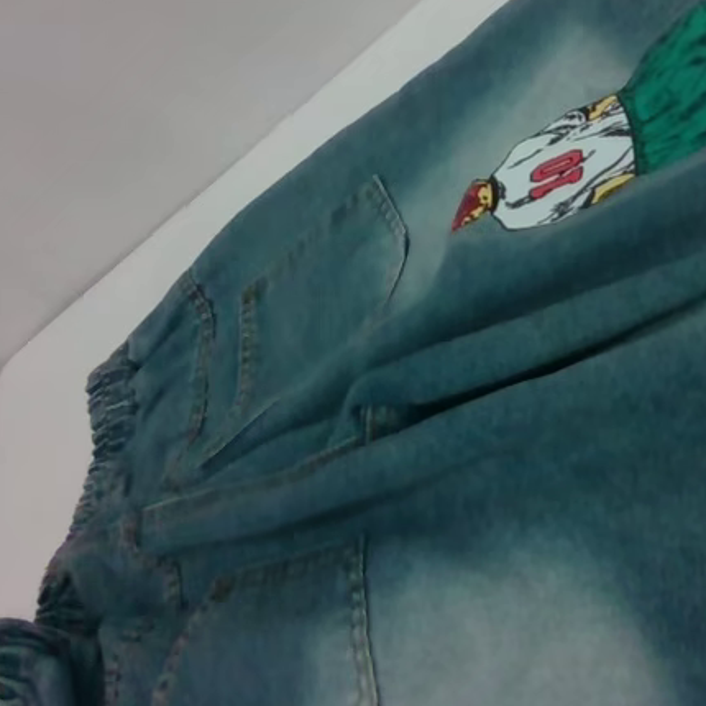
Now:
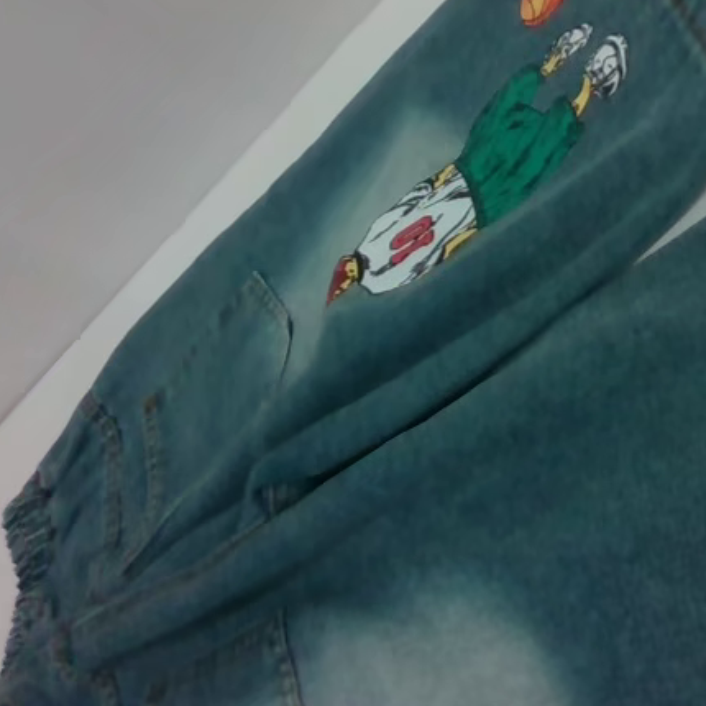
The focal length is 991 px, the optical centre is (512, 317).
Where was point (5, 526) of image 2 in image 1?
[89, 391]
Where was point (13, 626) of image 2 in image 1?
[85, 493]
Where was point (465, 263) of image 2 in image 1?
[618, 211]
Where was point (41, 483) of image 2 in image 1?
[130, 354]
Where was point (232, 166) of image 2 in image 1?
[364, 60]
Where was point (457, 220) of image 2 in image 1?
[611, 161]
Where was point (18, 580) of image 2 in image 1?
[94, 447]
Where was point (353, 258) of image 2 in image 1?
[488, 184]
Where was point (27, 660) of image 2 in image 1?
[95, 532]
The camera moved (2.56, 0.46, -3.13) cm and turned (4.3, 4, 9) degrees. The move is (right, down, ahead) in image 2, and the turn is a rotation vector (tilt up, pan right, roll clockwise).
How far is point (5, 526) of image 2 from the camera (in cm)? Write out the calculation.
Same point in image 1: (89, 391)
Lens distortion: too large to triangulate
Depth ≈ 65.1 cm
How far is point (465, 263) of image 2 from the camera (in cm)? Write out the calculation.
Same point in image 1: (618, 211)
Lens distortion: small
Without the rotation = (618, 211) rotated by (-4.3, -4, -9) degrees = (536, 276)
Parallax in x = 536 - 465 = 71 px
Pixels from centre = 536 - 512 = 24 px
Depth = (focal length · move right - pixels from centre · move ahead) / parallax = (991 · 2.56 - 24 · (-3.13)) / 71 = (2536.96 - (-75.12)) / 71 = 2612.08 / 71 = 36.8 cm
